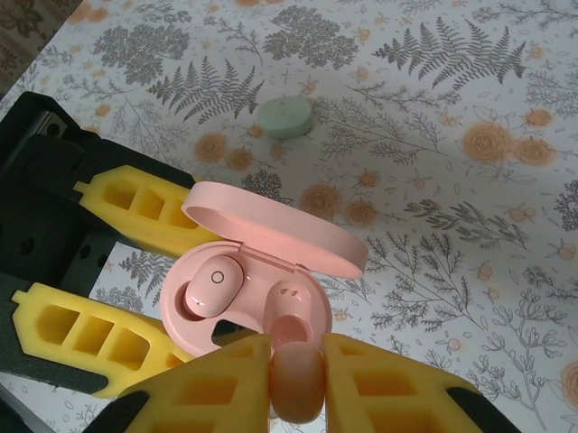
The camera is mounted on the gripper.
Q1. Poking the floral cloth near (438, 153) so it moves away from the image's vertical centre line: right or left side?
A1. Left.

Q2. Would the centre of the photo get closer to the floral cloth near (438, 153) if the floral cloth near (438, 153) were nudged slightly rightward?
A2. No.

